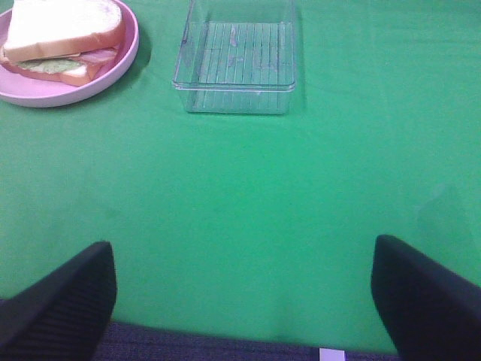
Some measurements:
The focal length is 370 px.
Input: The plate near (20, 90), relative to the gripper: left side or right side?
Output: left
Input: What is the forward (approach-axis) distance from the jaw tips to the plate in millimeters? Just the number.
Output: 359
